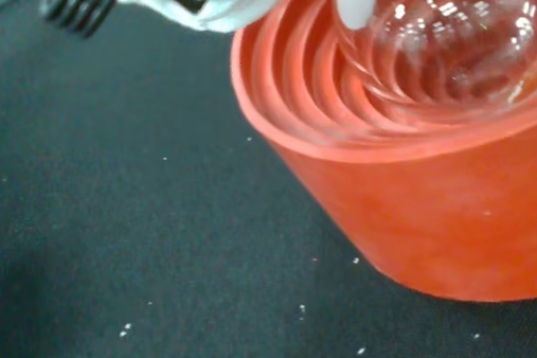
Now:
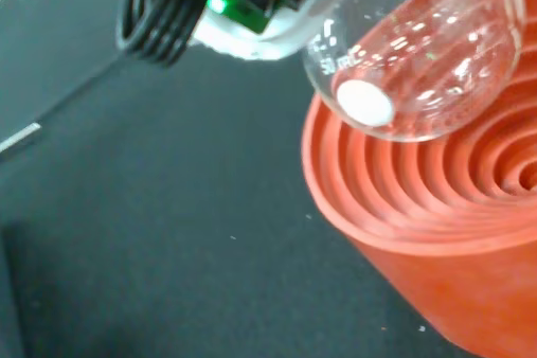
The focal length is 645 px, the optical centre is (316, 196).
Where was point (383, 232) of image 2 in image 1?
[312, 138]
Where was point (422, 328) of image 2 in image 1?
[355, 260]
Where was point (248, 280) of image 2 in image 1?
[175, 204]
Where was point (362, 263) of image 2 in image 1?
[298, 190]
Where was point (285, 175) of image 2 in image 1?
[225, 95]
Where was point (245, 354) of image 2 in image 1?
[164, 282]
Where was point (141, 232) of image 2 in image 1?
[65, 151]
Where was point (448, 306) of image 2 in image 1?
[379, 229]
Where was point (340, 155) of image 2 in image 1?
[273, 56]
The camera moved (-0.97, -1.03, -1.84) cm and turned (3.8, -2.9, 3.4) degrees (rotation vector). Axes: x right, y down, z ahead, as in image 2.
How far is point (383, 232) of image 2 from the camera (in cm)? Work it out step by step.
In image 1: (312, 138)
Lens distortion: small
Corrected for the turn = (312, 138) rotated by (-3.8, 2.9, -3.4) degrees = (342, 180)
Disparity in y = 180 - 232 = -52 px
Pixels from centre = 180 - 196 = -16 px
Depth = (focal length * move down - pixels from centre * move ahead) / disparity = (645 * (-1.03) - (-16) * (-1.84)) / (-52) = (-664.35 - 29.44) / (-52) = -693.79 / (-52) = 13.3 cm
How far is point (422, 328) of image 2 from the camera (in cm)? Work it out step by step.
In image 1: (355, 260)
Lens distortion: small
Corrected for the turn = (355, 260) rotated by (-3.8, 2.9, -3.4) degrees = (393, 300)
Disparity in x = 393 - 422 = -29 px
Pixels from centre = 393 - 316 = 77 px
Depth = (focal length * move right - pixels from centre * move ahead) / disparity = (645 * (-0.97) - 77 * (-1.84)) / (-29) = (-625.65 - (-141.68)) / (-29) = -483.97 / (-29) = 16.7 cm
